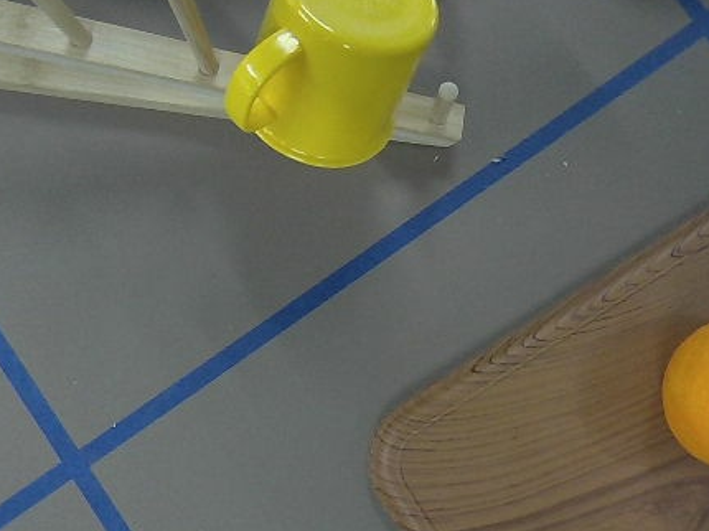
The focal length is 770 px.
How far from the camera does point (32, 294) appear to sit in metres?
0.39

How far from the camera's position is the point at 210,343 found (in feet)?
1.27

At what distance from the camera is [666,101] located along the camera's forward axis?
1.348 ft

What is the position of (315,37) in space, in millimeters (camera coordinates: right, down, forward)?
(-15, -87, 292)

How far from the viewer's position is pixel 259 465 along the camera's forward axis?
1.251 ft

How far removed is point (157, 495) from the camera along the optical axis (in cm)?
37.8

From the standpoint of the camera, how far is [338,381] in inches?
15.26

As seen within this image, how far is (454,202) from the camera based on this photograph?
0.40 metres

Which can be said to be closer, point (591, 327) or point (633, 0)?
point (591, 327)

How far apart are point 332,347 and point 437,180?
0.337 feet

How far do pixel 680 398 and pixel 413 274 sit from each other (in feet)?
0.45

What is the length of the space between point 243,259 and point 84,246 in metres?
0.08

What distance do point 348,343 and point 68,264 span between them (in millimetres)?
150

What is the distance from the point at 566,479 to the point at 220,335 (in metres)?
0.18

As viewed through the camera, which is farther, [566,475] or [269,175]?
[269,175]

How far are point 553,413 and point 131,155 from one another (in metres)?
0.25

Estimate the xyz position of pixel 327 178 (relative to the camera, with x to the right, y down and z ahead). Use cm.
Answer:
(-1.4, -4.5, 40.0)

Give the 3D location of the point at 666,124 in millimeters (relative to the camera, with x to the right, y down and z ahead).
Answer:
(164, -74, 409)

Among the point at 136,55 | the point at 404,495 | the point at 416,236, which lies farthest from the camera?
the point at 416,236

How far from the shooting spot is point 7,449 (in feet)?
1.24

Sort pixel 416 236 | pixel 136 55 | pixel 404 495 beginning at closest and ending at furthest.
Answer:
pixel 136 55, pixel 404 495, pixel 416 236

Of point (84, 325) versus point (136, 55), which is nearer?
point (136, 55)

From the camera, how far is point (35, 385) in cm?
38.3
